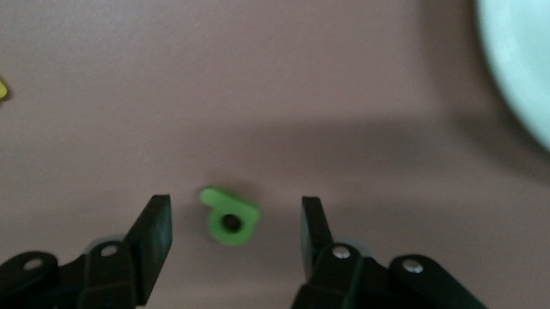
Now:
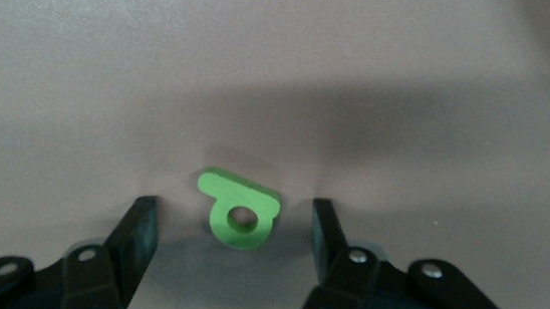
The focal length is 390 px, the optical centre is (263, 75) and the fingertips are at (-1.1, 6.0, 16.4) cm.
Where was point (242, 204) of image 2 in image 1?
[232, 212]
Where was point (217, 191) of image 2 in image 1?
[214, 202]
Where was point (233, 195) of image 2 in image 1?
[226, 206]
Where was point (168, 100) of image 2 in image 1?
[178, 133]
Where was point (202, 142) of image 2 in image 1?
[204, 166]
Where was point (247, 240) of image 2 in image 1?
[235, 238]
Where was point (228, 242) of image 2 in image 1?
[221, 239]
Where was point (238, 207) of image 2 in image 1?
[229, 215]
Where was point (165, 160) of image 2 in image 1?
[175, 177]
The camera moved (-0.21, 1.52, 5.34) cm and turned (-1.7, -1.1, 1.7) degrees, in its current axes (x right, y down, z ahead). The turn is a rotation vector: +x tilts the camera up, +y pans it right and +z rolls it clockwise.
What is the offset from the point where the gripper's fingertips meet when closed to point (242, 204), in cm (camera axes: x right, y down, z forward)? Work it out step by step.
Same point in image 1: (232, 212)
Lens distortion: small
Corrected for the turn = (232, 212) rotated by (1.7, 1.1, -1.7) degrees = (244, 200)
Parallax in y = 200 - 204 = -4 px, too small to triangulate
Estimated depth: about 14.6 cm
Right of the camera = (x - centre x) * depth / focal length = (242 - 263) * 14.6 / 390 = -0.8 cm
Down from the camera = (y - centre y) * depth / focal length = (204 - 75) * 14.6 / 390 = 4.8 cm
From the fingertips = (right, down, depth) - fingertips = (-0.8, 4.8, 14.6) - (-1.1, 6.0, 16.4) = (0.3, -1.2, -1.8) cm
Between the fingers? maybe
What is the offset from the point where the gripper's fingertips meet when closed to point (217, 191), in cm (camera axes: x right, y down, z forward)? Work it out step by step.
Same point in image 1: (214, 202)
Lens distortion: small
Corrected for the turn = (214, 202) rotated by (1.7, 1.1, -1.7) degrees = (226, 190)
Parallax in x = 226 - 217 = 9 px, too small to triangulate
Estimated depth: about 14.7 cm
Right of the camera = (x - centre x) * depth / focal length = (217 - 263) * 14.7 / 390 = -1.7 cm
Down from the camera = (y - centre y) * depth / focal length = (191 - 75) * 14.7 / 390 = 4.4 cm
From the fingertips = (right, down, depth) - fingertips = (-1.7, 4.4, 14.7) - (-1.1, 6.0, 16.4) = (-0.6, -1.6, -1.7) cm
Between the fingers? maybe
